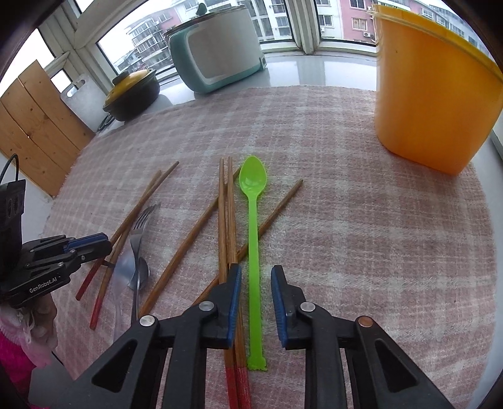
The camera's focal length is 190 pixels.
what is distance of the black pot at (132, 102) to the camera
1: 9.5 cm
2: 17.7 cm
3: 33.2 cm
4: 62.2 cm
3
